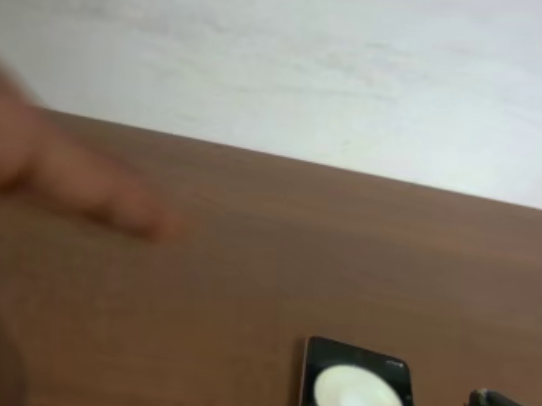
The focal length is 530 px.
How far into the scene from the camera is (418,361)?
1.242 feet

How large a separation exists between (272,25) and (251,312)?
326mm

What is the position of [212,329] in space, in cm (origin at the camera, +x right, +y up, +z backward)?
(-4.1, -8.7, -35.6)

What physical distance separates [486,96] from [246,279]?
0.367 m

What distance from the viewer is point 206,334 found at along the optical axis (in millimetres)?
350

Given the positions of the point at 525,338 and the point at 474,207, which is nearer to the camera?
the point at 525,338

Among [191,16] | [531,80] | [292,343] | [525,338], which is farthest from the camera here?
[531,80]

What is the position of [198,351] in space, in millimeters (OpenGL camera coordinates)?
(-47, -96, -333)

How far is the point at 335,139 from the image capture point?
2.072ft

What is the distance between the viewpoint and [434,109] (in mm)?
614

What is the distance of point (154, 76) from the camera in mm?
590

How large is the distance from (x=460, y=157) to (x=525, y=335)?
0.262m

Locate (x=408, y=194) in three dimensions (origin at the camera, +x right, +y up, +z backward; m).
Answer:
(0.158, 0.009, -0.627)

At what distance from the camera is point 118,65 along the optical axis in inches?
22.96

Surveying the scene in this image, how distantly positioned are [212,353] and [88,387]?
3.25 inches

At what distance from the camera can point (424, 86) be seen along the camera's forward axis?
1.974ft

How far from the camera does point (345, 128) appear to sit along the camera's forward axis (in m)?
0.625

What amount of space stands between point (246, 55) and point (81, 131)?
0.660 feet

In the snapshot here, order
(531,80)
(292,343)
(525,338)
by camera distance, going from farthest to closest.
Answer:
(531,80), (525,338), (292,343)

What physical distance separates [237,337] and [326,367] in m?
0.062

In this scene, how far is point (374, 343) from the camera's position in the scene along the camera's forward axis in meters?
0.385

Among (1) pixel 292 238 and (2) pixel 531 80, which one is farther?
(2) pixel 531 80
